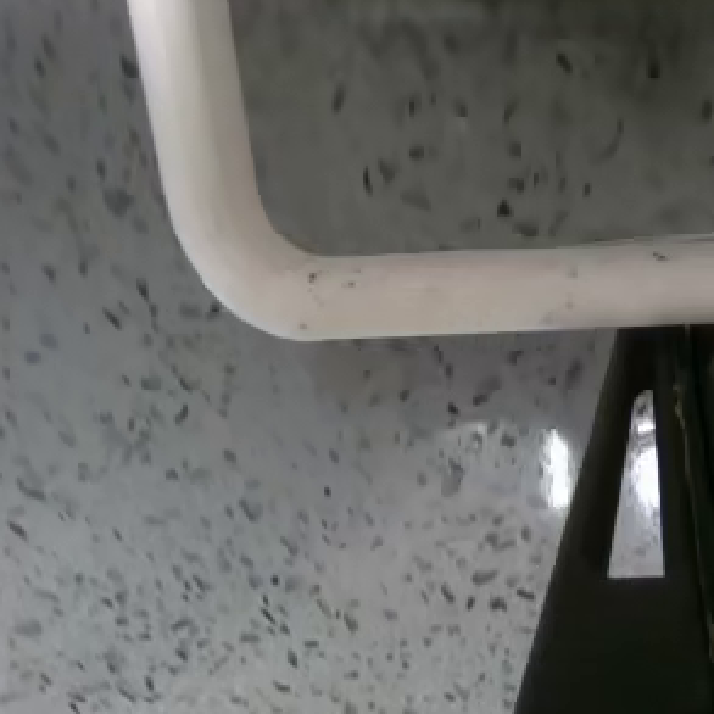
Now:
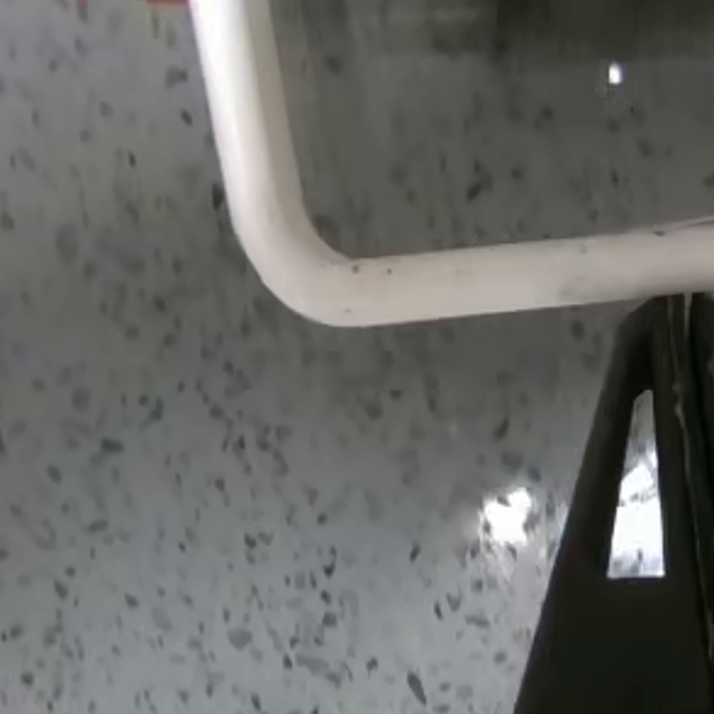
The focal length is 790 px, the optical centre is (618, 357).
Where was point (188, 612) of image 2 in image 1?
[53, 160]
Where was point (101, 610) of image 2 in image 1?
out of view
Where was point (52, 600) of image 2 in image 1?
out of view
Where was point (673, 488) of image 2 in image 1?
on the gripper
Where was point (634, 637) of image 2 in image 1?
on the gripper
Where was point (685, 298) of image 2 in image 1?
on the gripper
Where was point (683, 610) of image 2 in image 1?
on the gripper
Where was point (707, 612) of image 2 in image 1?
on the gripper
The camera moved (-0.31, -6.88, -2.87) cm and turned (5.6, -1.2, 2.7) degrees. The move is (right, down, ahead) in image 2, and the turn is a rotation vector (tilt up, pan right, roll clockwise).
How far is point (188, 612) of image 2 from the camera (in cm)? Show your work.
Same point in image 1: (53, 160)
Lens distortion: too large to triangulate
Depth ≈ 16.3 cm
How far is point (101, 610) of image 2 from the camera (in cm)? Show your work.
Same point in image 1: out of view, so can't triangulate
Depth ≈ 16.2 cm
